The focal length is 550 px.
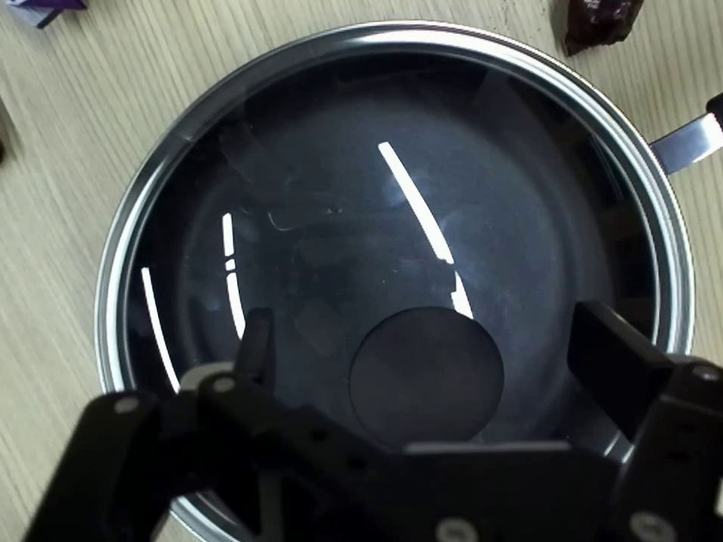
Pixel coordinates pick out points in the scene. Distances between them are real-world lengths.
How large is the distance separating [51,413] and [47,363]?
0.031 metres

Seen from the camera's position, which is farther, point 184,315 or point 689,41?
point 689,41

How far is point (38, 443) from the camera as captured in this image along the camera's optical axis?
312 millimetres

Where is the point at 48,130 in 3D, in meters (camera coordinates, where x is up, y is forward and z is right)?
(0.075, 0.281, -0.167)

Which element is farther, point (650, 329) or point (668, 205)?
point (650, 329)

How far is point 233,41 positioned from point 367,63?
7.7cm

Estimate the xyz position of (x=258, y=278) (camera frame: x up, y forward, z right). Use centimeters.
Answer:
(-0.4, 30.5, -5.8)

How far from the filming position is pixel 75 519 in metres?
0.075

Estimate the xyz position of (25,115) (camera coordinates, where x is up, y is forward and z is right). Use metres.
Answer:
(0.082, 0.278, -0.178)

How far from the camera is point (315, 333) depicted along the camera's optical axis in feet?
1.033

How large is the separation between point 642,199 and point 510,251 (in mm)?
71

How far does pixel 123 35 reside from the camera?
27.7 centimetres

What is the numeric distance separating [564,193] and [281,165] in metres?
0.153

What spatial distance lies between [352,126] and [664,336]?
7.48 inches

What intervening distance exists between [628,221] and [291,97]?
7.10 inches

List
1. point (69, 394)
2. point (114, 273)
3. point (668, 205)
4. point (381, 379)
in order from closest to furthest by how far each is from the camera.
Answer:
1. point (381, 379)
2. point (114, 273)
3. point (668, 205)
4. point (69, 394)

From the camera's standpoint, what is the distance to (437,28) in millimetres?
239

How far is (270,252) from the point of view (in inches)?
11.96

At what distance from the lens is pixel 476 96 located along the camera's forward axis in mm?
285

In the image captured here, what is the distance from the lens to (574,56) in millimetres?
309

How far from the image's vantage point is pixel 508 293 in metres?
0.324

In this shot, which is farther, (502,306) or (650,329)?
(502,306)

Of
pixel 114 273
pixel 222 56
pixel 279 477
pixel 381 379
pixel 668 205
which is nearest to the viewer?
pixel 279 477
